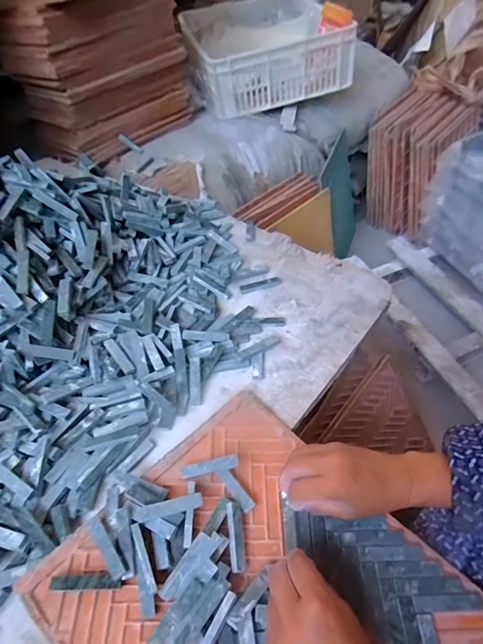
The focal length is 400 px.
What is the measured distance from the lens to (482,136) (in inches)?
41.88

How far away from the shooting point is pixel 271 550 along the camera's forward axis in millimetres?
369

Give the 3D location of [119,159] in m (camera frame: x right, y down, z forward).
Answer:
(-0.287, -0.373, 0.999)

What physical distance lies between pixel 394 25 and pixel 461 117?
3.731ft

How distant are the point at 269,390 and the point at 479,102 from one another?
1.508 meters

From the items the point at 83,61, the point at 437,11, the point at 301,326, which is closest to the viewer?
the point at 301,326

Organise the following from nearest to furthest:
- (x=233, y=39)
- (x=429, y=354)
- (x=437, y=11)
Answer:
1. (x=429, y=354)
2. (x=233, y=39)
3. (x=437, y=11)

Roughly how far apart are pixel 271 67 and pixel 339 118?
10.11 inches

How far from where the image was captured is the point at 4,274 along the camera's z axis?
0.526m

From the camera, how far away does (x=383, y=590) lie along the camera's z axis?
340mm

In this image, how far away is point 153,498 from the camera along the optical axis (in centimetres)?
38.5

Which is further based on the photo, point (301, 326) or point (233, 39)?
point (233, 39)

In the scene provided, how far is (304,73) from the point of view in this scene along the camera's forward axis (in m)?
1.122

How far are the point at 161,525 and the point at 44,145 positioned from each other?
1018 mm

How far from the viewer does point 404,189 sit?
4.280 feet

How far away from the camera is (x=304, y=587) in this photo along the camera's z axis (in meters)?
0.287

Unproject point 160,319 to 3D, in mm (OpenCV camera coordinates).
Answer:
(-112, 1, 560)

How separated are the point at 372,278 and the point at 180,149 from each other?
2.092 ft

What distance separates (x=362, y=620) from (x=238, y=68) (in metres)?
1.141

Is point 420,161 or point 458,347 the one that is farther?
point 420,161

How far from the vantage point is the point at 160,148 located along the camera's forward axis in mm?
1026

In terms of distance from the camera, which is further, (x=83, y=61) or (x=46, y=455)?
(x=83, y=61)

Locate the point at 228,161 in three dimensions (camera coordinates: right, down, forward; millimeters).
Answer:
(-29, -388, 1042)
